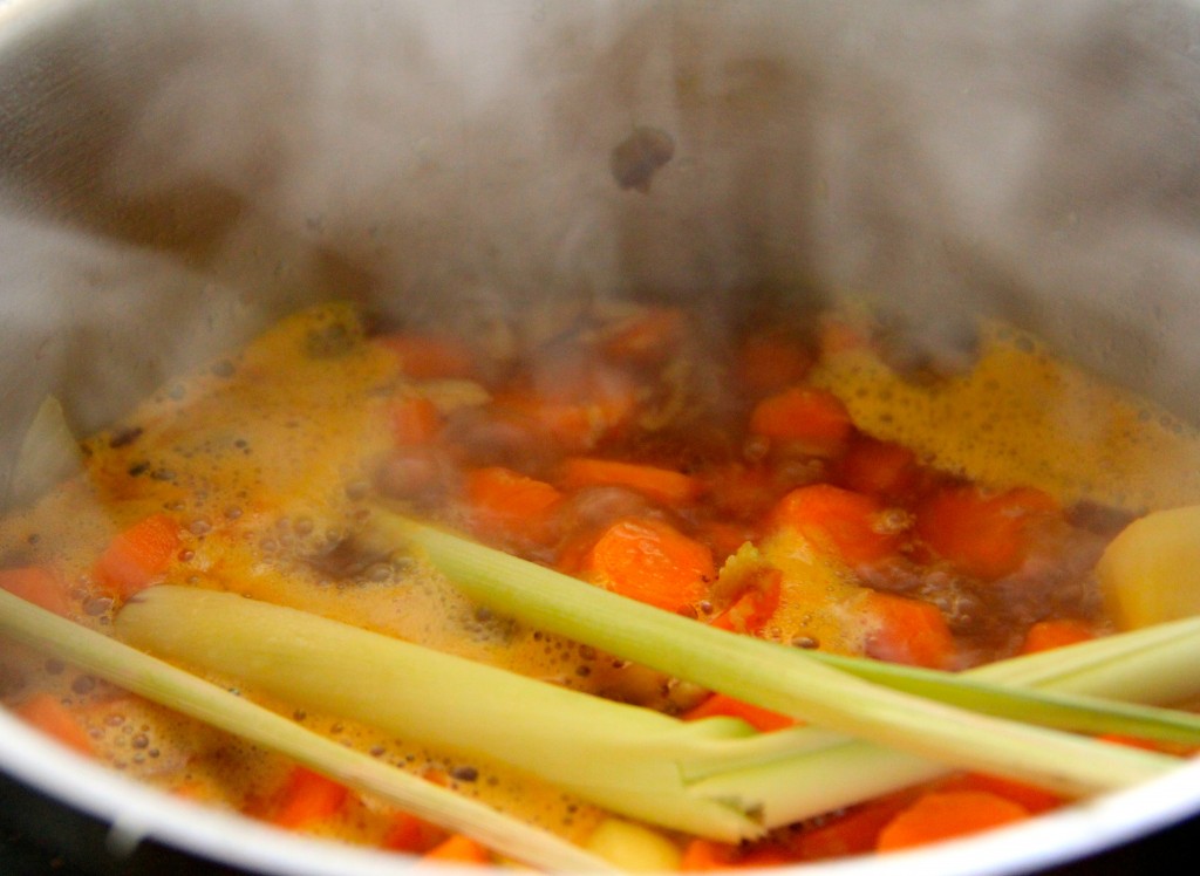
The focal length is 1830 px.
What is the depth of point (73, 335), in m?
0.379
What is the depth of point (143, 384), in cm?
40.3
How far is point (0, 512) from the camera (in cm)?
37.2
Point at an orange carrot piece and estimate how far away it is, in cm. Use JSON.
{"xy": [948, 819], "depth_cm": 28.6}
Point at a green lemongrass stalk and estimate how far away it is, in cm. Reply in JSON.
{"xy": [523, 718], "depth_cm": 30.6}
